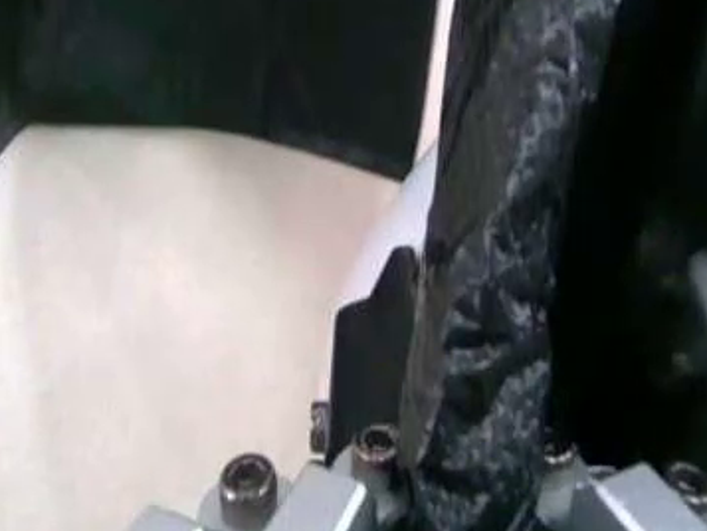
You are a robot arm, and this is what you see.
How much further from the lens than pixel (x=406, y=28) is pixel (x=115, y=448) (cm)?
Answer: 10 centimetres.
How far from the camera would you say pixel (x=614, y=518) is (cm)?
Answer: 8 centimetres.
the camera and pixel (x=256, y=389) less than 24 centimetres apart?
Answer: No.
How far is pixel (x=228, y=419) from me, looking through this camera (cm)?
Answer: 47 centimetres.
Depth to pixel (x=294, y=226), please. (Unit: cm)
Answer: 43 centimetres.
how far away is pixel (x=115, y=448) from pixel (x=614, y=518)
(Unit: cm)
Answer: 42 centimetres.
